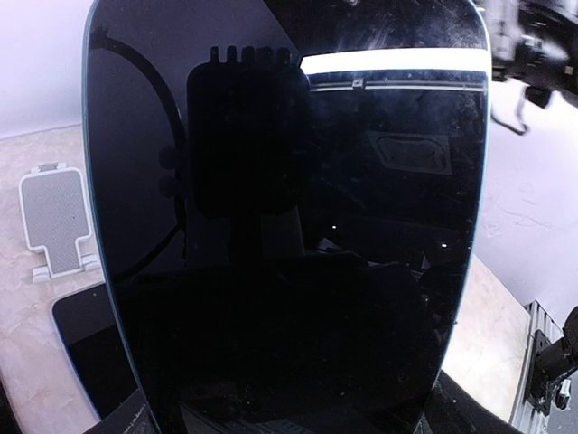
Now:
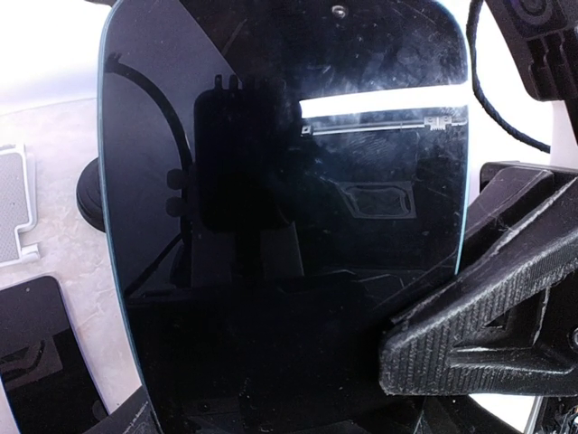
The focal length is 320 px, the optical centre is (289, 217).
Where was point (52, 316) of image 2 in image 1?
hidden
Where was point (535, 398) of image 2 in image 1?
[522, 371]
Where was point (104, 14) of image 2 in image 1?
hidden
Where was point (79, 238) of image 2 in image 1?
hidden
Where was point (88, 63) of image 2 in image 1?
hidden
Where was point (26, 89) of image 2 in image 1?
[52, 109]
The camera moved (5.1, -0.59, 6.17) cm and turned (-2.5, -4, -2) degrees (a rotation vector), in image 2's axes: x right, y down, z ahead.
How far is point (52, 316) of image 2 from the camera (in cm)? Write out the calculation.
Same point in image 1: hidden, so can't triangulate
Estimated depth ≈ 18.3 cm
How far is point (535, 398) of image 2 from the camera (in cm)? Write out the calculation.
Same point in image 1: (522, 371)
Lens distortion: too large to triangulate
Estimated depth ≈ 30.7 cm
